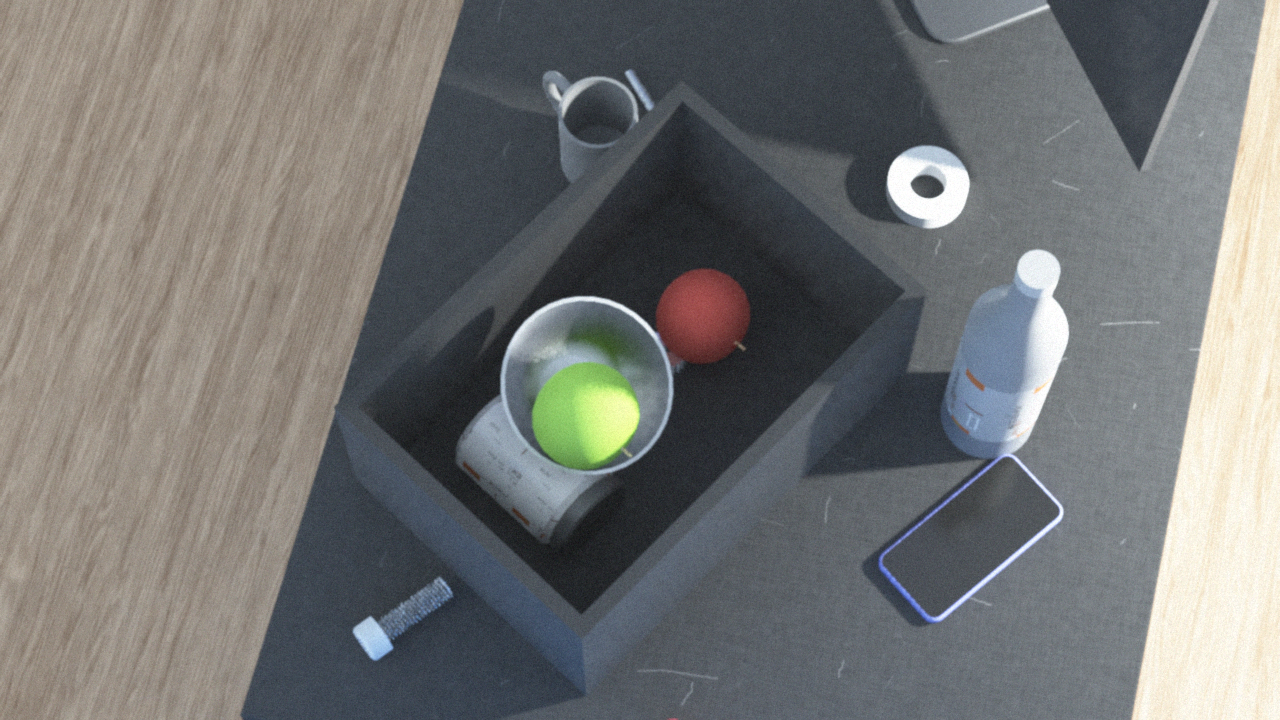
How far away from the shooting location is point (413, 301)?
86.00 inches

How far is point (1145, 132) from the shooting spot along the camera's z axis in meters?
2.090

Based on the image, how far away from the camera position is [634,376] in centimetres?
207.1

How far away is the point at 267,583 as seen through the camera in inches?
109.44

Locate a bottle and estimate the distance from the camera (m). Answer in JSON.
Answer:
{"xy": [1006, 361], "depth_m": 1.951}

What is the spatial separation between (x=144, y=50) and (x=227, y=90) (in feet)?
0.364

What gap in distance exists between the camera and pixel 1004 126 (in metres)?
2.243

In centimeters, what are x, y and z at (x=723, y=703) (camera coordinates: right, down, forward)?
(6.6, 27.0, 206.0)

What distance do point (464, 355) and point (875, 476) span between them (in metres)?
0.348

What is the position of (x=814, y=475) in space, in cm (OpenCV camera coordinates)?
(14.2, 9.4, 212.9)

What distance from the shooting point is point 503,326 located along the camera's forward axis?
210.5cm

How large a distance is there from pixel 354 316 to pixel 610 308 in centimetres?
89.5

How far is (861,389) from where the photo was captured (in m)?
2.065

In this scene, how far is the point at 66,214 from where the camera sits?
9.633ft

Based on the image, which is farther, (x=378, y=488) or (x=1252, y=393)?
(x=1252, y=393)

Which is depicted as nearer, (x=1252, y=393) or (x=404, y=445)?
(x=404, y=445)

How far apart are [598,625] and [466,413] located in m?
0.297
